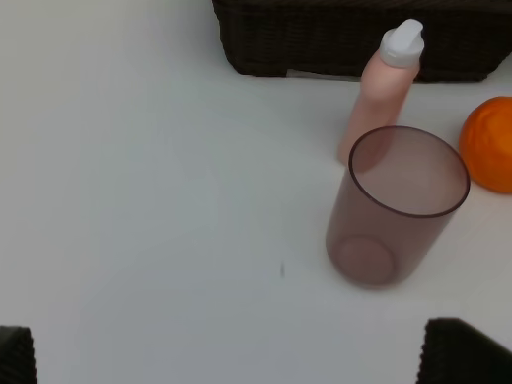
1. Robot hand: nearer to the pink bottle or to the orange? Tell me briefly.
Should be the pink bottle.
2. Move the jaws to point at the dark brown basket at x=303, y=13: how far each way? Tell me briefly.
Shift it 2.7 inches right and 1.0 inches up.
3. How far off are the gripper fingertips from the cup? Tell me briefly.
Something like 11.2 inches.
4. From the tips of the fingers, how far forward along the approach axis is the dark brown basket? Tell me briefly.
14.6 inches in the pointing direction.
